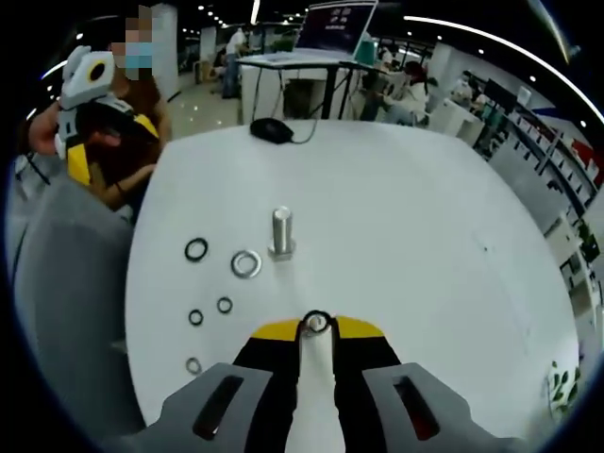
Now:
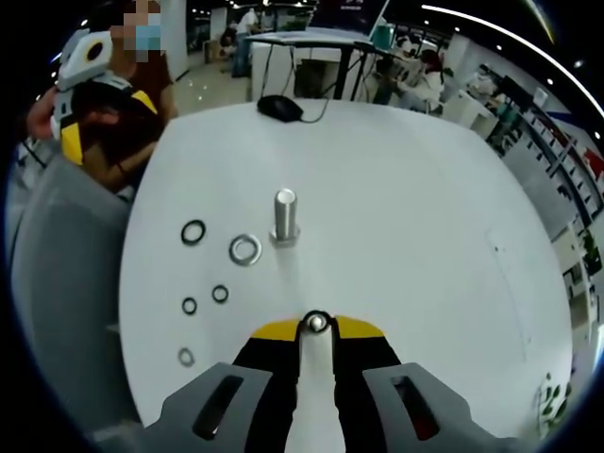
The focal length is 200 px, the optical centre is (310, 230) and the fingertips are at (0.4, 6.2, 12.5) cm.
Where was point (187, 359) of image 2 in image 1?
[195, 367]
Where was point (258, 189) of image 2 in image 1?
[255, 207]
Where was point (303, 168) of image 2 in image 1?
[296, 187]
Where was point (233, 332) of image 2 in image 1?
[238, 340]
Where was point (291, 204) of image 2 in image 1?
[287, 219]
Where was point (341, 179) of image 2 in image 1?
[332, 195]
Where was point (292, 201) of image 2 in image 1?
[288, 217]
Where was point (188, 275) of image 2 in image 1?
[192, 289]
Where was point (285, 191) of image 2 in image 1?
[281, 208]
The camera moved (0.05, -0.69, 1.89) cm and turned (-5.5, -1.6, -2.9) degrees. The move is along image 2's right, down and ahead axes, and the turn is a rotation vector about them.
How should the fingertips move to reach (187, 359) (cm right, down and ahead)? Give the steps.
In image 1: (195, 367)
Lens distortion: large, but it has little effect on this depth
Without the rotation = (195, 367) rotated by (5.5, 1.6, 2.9) degrees = (203, 333)
Disparity in y = 333 - 359 = -26 px
Pixels from centre = 333 - 230 = 103 px
Depth = (focal length × move down - pixels from centre × move ahead) / disparity = (200 × (-0.69) - 103 × 1.89) / (-26) = (-138 - 194.67) / (-26) = -332.67 / (-26) = 12.8 cm
Right of the camera ≈ -11.2 cm
Down from the camera ≈ 11.7 cm
Offset = (right, down, depth) - fingertips = (-11.2, 11.7, 12.8) - (0.4, 6.2, 12.5) = (-11.6, 5.5, 0.3) cm
Between the fingers? no
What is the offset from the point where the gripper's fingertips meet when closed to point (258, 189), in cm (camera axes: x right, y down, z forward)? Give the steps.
In image 1: (255, 207)
Lens distortion: small
Without the rotation = (255, 207) rotated by (5.5, 1.6, 2.9) degrees = (262, 185)
Disparity in x = 262 - 258 = 4 px, too small to triangulate
Estimated depth ≈ 25.4 cm
Right of the camera ≈ -6.9 cm
Down from the camera ≈ -5.4 cm
Offset = (right, down, depth) - fingertips = (-6.9, -5.4, 25.4) - (0.4, 6.2, 12.5) = (-7.3, -11.6, 12.9) cm
Between the fingers? no
